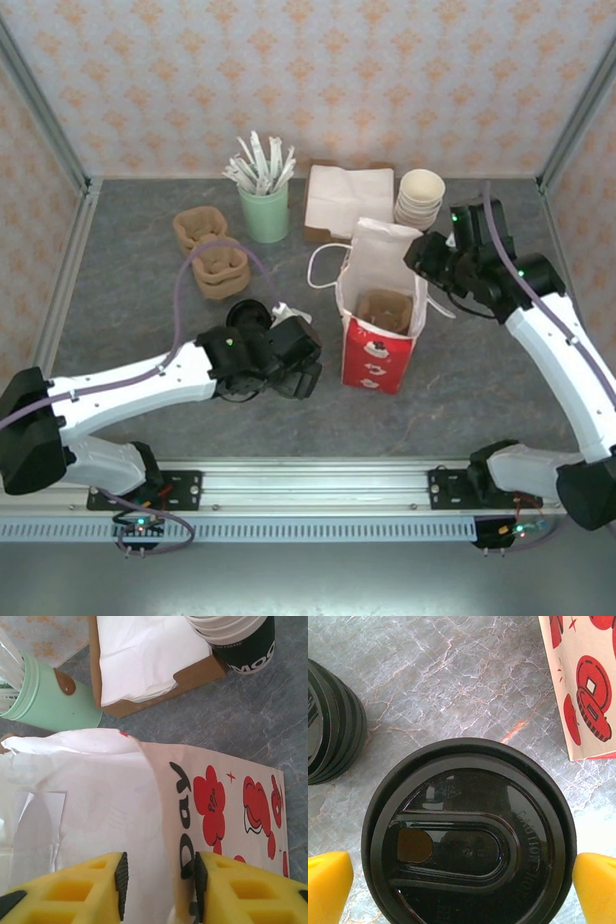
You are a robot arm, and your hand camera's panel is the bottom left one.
Left or right of the claw is the green cup at pixel 48,702?
left
Please report the distance between the lens and the green cup at pixel 48,702.
~39.5 centimeters
